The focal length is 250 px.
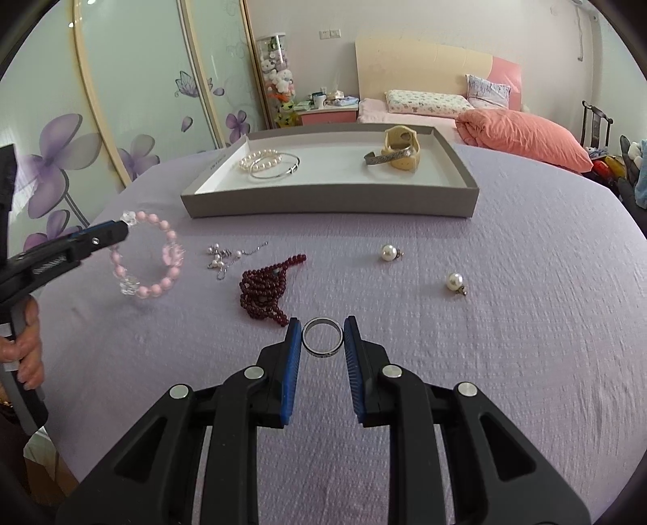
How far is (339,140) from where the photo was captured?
375 millimetres

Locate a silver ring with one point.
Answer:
(322,337)

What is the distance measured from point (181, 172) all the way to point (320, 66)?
1.948 metres

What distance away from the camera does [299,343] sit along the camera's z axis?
0.104 metres

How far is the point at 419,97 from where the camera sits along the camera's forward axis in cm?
143.1

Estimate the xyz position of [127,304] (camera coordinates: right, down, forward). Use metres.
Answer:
(-0.202, 0.044, 0.197)

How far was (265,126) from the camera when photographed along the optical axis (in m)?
2.047

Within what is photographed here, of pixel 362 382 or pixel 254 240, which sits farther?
pixel 254 240

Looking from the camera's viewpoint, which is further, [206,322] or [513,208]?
[513,208]

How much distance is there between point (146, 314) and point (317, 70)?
2257 mm

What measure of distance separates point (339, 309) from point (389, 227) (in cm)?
9.8

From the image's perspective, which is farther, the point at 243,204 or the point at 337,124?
the point at 337,124

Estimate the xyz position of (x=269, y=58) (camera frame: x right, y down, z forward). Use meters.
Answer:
(-0.431, -1.656, 1.482)

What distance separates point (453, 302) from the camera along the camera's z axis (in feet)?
0.532

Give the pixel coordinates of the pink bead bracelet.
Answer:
(147, 255)

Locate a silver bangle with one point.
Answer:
(277, 166)

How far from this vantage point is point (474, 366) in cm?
12.7

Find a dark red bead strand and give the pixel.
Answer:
[265, 288]

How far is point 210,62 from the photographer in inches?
44.27

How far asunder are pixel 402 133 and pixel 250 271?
0.284 m

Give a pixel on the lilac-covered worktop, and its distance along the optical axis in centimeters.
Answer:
(505, 324), 14.1 centimeters

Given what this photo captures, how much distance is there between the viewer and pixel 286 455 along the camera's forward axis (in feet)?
0.354

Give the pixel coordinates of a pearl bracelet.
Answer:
(259,158)
